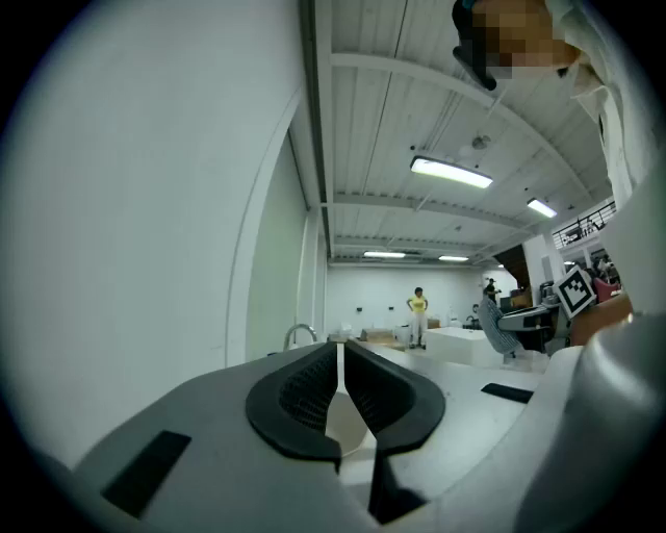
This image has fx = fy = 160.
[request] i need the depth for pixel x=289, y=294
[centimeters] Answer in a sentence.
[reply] In camera coordinates, pixel x=289, y=294 has a depth of 160.9 cm.
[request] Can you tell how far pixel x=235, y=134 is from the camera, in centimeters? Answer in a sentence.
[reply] Seen from the camera, pixel x=235, y=134 lies at a depth of 29.9 cm.
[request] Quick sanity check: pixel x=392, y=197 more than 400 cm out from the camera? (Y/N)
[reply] N
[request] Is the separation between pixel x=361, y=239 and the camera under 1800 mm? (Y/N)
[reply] N
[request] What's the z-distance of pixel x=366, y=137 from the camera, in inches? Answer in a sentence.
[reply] Pixel x=366, y=137 appears at a camera distance of 57.2 in.
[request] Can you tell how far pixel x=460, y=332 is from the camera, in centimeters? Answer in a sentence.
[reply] Pixel x=460, y=332 lies at roughly 240.5 cm from the camera.
